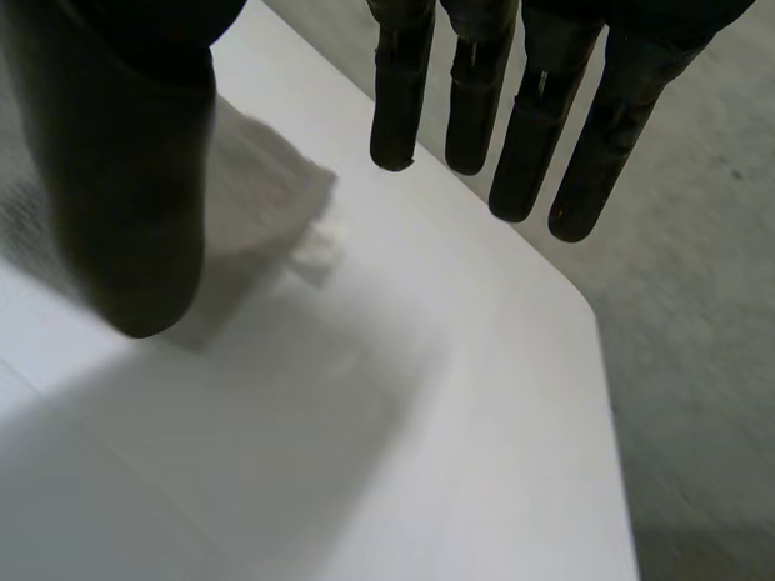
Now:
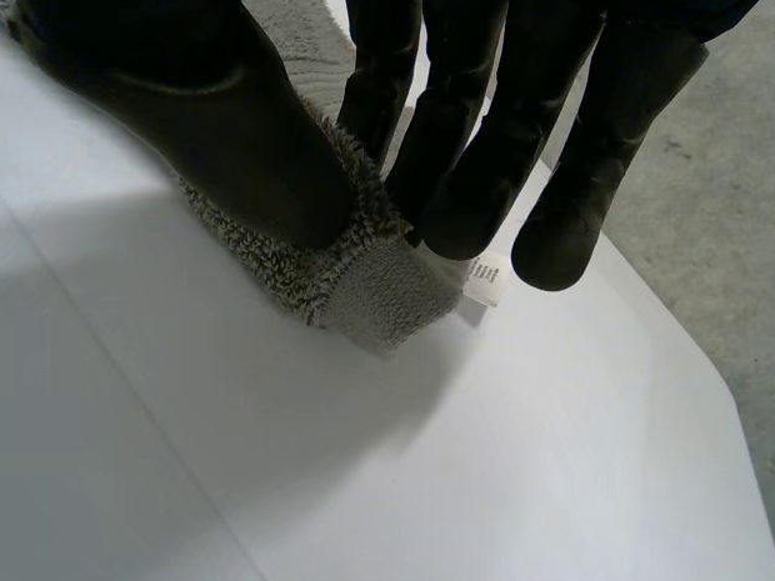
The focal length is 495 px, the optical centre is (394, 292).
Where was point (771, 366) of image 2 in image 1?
[622, 282]
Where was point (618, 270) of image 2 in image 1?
[483, 222]
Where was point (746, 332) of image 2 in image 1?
[599, 258]
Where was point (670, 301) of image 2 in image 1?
[536, 241]
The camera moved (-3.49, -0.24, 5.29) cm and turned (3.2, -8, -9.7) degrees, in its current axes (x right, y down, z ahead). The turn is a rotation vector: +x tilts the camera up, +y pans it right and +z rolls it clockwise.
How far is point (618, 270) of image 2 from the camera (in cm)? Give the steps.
Match in image 1: (483, 222)
Lens distortion: small
With the camera's turn undone = (483, 222) rotated by (-3.2, 8, 9.7) degrees = (564, 270)
Shift in x = 564 - 618 = -54 px
Pixels from centre = 564 - 394 = 170 px
Depth = (focal length * move right - pixels from centre * move ahead) / shift = (495 * (-3.49) - 170 * 5.29) / (-54) = (-1727.55 - 899.3) / (-54) = -2626.85 / (-54) = 48.6 cm
